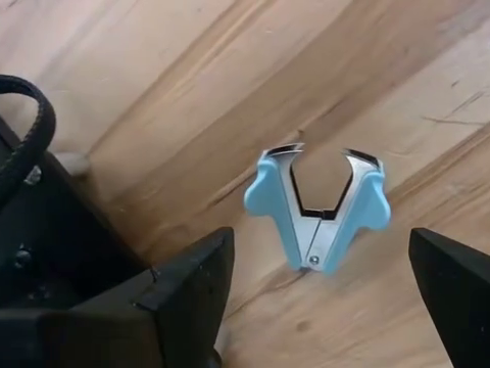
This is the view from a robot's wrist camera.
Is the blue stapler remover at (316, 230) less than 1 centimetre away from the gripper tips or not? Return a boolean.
False

